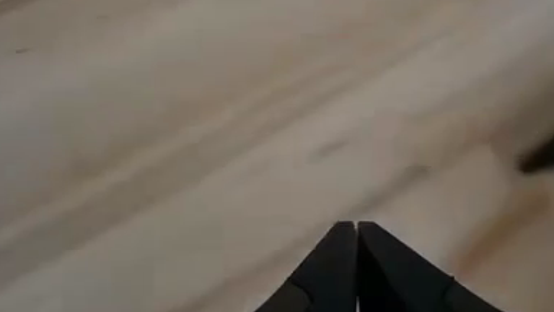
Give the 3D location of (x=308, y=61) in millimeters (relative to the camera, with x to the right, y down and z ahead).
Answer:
(18, -53, 261)

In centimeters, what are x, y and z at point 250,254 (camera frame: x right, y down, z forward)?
(-1.4, 5.2, 24.7)

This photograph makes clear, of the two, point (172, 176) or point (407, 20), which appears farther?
point (407, 20)

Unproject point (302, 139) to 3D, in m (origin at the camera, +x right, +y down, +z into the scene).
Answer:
(0.014, -0.009, 0.257)

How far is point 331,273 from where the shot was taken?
0.08 meters

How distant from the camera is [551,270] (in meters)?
0.29

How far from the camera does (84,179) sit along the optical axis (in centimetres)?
23.1

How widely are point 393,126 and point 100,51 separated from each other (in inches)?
6.34

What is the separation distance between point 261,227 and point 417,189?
9.6 cm

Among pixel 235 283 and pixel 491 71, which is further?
pixel 491 71

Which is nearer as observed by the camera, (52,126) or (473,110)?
(52,126)

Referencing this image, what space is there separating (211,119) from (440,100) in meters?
0.14

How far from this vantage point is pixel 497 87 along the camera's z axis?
0.943 ft

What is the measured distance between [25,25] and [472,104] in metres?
0.25

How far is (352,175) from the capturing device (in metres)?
0.26

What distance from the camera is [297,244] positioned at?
25.3 cm

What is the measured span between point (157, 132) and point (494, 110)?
0.20 meters

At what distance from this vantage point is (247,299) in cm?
24.5

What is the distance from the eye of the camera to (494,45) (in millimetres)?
288

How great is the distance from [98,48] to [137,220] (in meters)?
0.09

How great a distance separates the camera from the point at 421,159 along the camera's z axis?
10.78 inches
